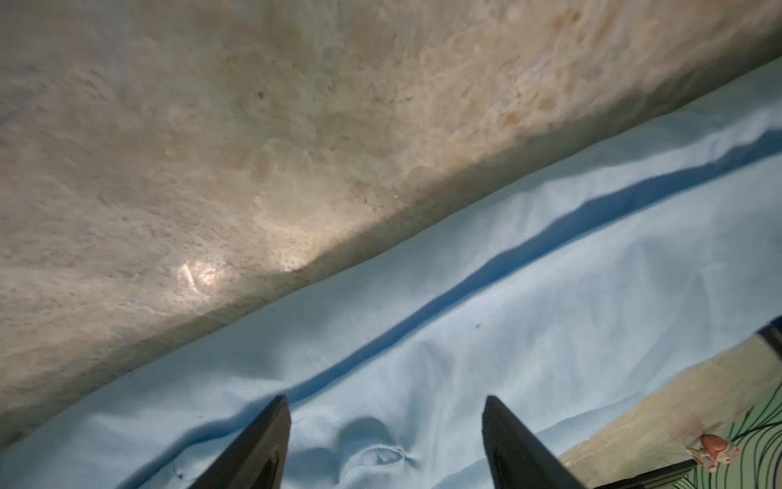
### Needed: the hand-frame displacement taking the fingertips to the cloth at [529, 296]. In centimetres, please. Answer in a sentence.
The fingertips will meet the cloth at [529, 296] after a gripper-frame move of 6.9 centimeters to the right, 1.2 centimeters up and 4.4 centimeters forward.

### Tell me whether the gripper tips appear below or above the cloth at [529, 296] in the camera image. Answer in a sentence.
The gripper tips appear below the cloth at [529, 296] in the camera image.

